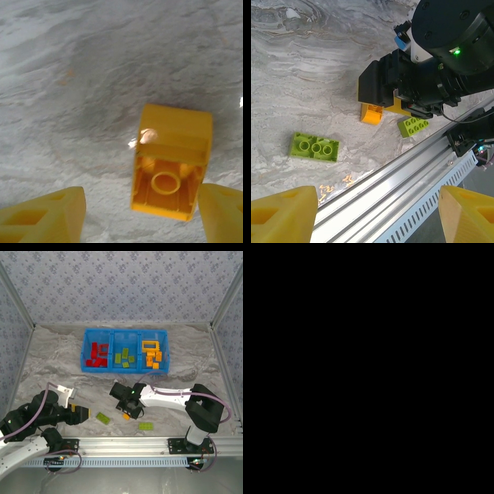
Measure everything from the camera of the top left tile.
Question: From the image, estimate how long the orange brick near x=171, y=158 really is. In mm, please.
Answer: ~55 mm

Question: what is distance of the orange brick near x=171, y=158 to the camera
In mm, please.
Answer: ~89 mm

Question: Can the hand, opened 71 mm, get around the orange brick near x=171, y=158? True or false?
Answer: True

